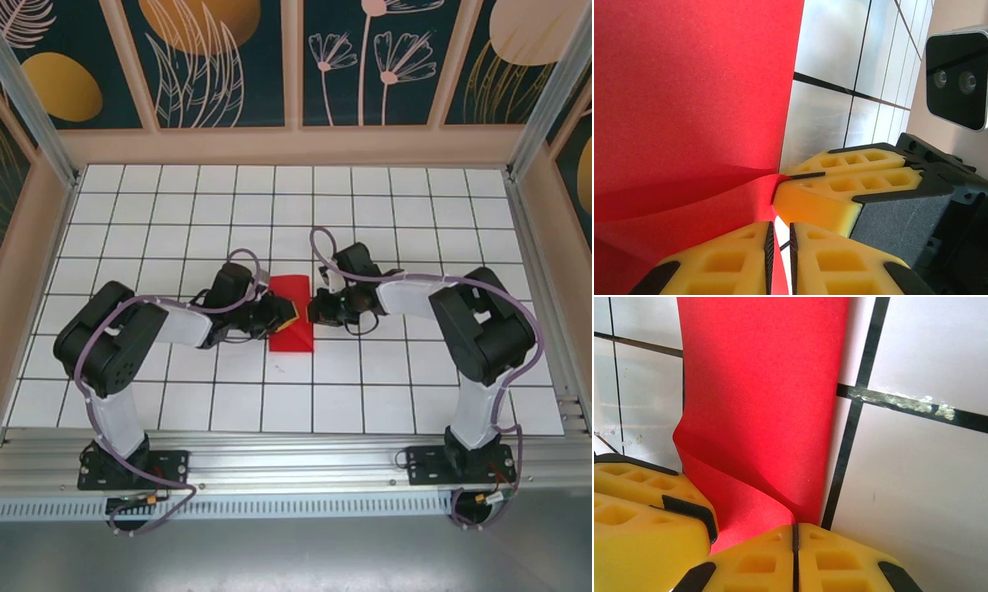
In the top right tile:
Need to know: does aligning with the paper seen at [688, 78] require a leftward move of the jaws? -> yes
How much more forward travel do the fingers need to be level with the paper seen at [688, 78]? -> Approx. 0.3 inches.
